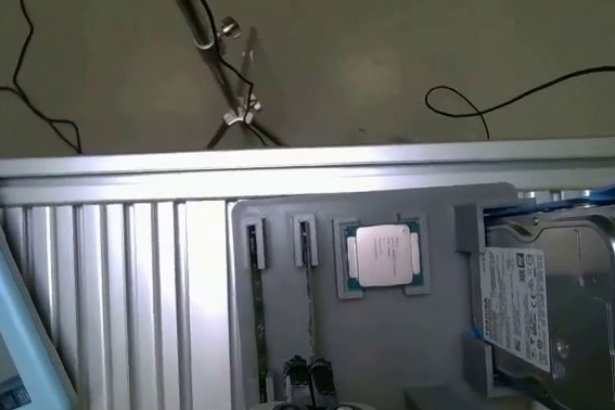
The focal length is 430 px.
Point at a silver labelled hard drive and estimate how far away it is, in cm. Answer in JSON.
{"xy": [539, 309], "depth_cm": 21.3}
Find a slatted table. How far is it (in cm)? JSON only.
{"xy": [141, 298], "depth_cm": 32.2}
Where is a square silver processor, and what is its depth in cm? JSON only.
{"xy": [383, 255], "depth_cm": 29.3}
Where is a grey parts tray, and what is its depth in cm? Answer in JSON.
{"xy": [402, 354], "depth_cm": 30.6}
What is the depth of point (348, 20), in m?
1.166
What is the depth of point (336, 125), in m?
1.166
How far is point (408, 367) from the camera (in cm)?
30.6
